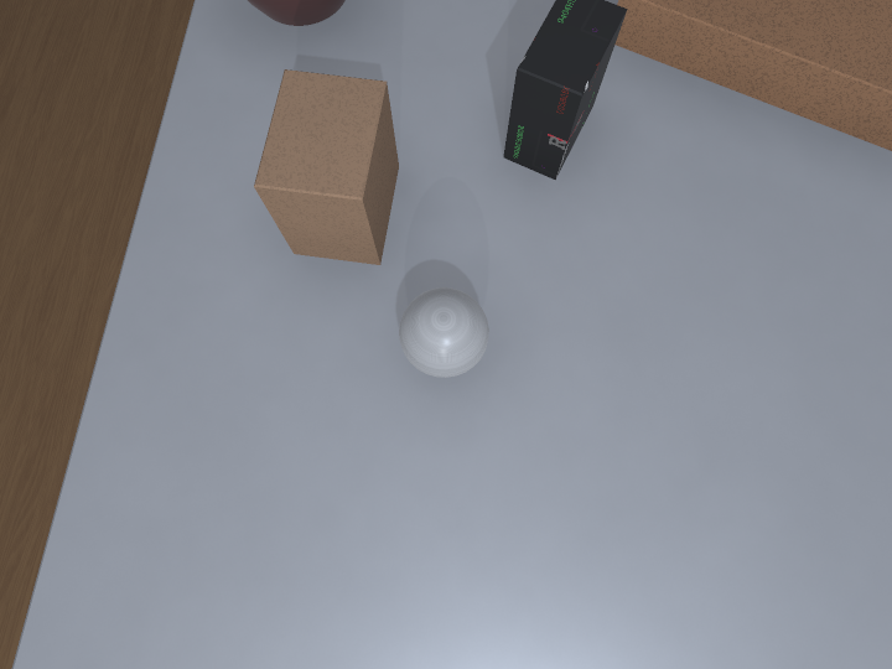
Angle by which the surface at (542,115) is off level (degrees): 90 deg
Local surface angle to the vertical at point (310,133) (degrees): 90 deg
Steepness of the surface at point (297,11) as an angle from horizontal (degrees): 69 deg
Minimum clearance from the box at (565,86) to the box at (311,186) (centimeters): 6 cm
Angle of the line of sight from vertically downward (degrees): 17 deg
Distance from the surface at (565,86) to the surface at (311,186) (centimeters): 12 cm
